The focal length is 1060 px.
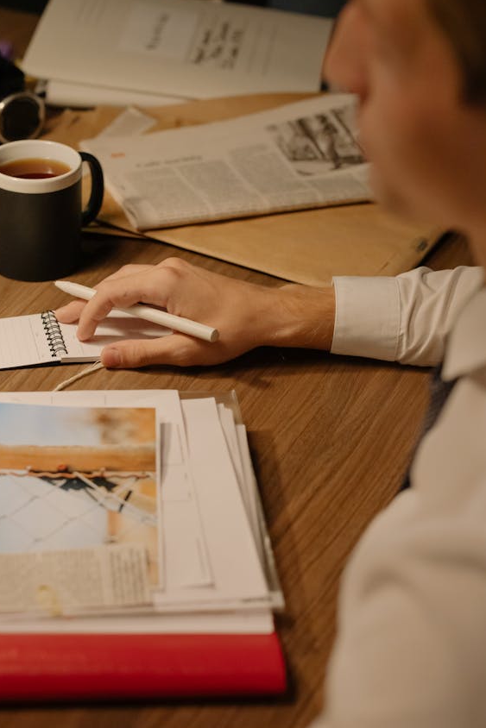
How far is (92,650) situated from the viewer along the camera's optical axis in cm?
71

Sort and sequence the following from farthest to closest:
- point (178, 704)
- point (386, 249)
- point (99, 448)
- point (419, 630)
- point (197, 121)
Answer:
point (197, 121) → point (386, 249) → point (99, 448) → point (178, 704) → point (419, 630)

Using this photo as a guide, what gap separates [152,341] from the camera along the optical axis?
1015 millimetres

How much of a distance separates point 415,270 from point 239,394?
26cm

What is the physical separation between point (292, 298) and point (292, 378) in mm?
94

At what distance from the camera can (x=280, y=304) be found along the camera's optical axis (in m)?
1.07

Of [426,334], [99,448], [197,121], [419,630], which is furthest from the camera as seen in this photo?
[197,121]

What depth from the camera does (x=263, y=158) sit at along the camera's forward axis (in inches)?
55.0

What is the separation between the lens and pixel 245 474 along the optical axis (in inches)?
34.7

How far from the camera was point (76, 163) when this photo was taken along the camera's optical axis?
115cm

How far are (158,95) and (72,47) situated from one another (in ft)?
0.53

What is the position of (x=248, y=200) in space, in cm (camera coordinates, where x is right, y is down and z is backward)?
(1, -20, -131)

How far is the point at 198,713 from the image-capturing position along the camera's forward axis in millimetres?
701

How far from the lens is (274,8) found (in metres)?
2.19

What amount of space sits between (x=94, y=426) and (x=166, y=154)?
1.93 feet

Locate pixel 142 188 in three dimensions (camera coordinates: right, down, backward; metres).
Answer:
(-0.12, -0.22, -1.31)

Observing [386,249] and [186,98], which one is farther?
[186,98]

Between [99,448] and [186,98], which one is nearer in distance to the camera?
[99,448]

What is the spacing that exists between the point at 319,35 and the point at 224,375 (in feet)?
2.88

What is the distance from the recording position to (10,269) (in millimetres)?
1146

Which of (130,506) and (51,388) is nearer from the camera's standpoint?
(130,506)

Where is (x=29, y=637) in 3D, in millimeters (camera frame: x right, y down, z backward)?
(-142, 183, -715)

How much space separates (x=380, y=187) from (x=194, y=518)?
316 mm
